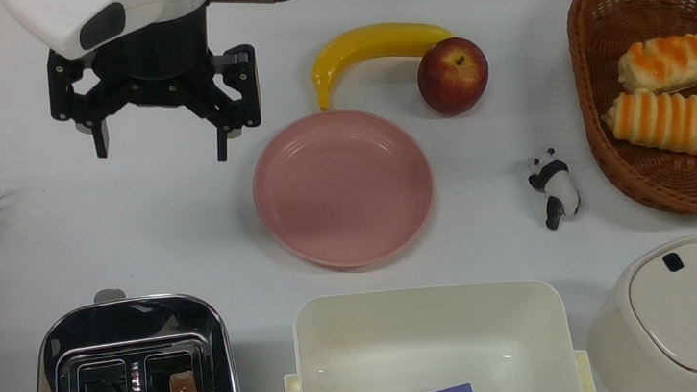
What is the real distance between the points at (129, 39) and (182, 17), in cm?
3.6
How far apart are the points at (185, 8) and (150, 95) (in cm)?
10.9
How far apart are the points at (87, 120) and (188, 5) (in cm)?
15.3
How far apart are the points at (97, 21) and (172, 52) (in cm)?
7.4
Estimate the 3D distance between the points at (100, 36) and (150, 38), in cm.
4.8
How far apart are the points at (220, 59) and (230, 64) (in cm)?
0.9
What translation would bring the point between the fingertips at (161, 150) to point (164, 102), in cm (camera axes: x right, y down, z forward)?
1.6, -2.6, -6.1
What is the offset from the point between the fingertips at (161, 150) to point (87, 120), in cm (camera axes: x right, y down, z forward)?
-4.3, -1.4, -5.2
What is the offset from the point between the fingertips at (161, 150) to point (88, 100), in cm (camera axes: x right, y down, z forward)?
-4.4, -3.0, -4.6
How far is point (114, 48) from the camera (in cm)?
54.8
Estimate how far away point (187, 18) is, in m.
0.540
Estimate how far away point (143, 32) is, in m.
0.532
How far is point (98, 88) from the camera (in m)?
0.627
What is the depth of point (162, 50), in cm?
54.8
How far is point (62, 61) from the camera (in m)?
0.583
